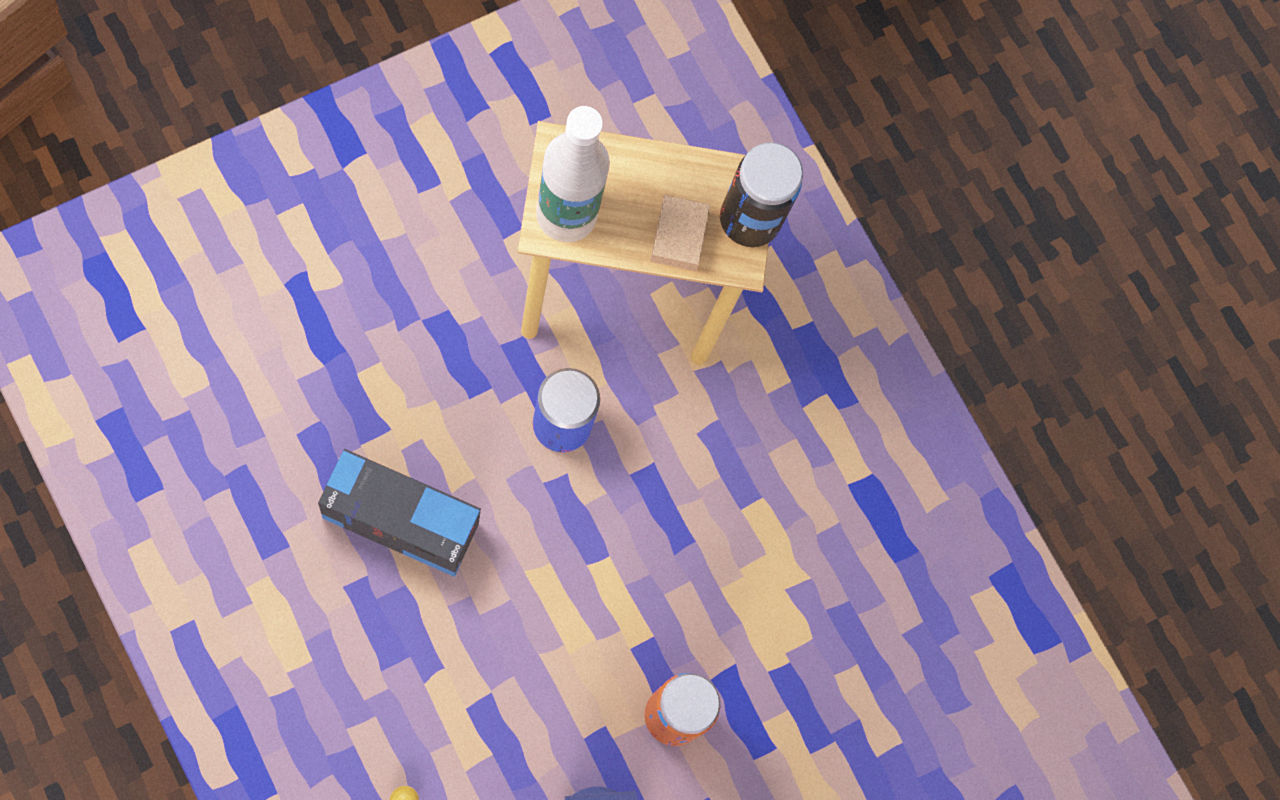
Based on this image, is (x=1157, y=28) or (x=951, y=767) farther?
(x=1157, y=28)

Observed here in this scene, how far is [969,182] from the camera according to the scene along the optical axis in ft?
10.143

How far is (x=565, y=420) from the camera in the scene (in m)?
2.042

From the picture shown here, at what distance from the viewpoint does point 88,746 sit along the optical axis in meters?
2.740

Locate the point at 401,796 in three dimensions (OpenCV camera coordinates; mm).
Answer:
(-247, 411, 2019)

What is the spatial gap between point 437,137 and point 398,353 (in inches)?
10.28

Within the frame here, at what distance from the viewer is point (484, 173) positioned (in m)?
2.230

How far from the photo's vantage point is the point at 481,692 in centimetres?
208.5

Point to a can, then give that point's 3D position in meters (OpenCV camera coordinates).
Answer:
[565, 409], at (-0.078, 0.010, 2.045)

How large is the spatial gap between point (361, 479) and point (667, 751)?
0.439 m

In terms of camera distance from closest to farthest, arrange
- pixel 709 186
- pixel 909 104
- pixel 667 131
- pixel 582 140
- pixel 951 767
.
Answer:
1. pixel 582 140
2. pixel 709 186
3. pixel 951 767
4. pixel 667 131
5. pixel 909 104

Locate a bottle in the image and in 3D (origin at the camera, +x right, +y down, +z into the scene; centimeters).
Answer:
(573, 178), at (-6.0, -19.9, 174.5)

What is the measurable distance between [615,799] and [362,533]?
1.309 feet

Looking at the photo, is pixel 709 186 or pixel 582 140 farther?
pixel 709 186

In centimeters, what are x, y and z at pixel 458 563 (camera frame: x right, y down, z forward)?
(-19.3, 17.4, 207.2)

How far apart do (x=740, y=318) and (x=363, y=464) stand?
0.470m

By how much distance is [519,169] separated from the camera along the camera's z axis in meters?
2.236

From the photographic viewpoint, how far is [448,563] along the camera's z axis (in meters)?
2.044

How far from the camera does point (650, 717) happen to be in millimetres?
2039
